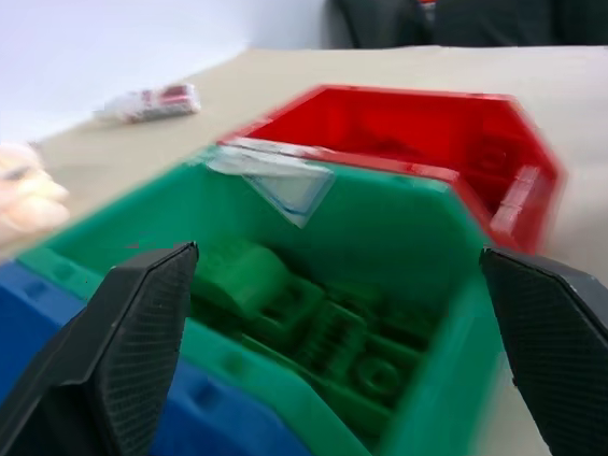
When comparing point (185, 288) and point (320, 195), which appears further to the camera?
point (320, 195)

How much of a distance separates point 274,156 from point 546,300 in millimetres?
171

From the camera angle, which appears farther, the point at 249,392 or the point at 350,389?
the point at 350,389

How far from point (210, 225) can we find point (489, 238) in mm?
142

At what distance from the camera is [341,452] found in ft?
0.33

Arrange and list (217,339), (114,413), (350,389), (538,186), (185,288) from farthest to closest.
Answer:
(538,186) → (350,389) → (217,339) → (185,288) → (114,413)

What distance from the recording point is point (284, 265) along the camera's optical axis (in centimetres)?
23.4

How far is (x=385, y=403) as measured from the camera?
164 millimetres

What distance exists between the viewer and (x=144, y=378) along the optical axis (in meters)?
0.07

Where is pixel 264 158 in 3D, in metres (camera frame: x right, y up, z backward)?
(-0.021, 0.037, -0.225)

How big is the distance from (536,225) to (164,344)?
0.651ft

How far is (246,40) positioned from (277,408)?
82.7cm

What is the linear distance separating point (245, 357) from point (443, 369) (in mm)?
61

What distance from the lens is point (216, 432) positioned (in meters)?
0.10

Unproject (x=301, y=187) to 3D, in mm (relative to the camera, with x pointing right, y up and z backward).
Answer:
(-1, 20, -213)

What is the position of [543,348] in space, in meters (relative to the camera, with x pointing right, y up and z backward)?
(0.044, -0.022, -0.075)

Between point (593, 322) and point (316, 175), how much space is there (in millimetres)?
151

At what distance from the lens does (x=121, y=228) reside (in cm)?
19.8

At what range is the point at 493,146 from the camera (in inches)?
10.52

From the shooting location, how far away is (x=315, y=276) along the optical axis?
0.24 m

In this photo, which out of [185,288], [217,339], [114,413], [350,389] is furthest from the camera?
[350,389]

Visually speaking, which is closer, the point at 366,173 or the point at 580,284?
the point at 580,284

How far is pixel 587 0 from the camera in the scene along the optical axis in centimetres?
80.7
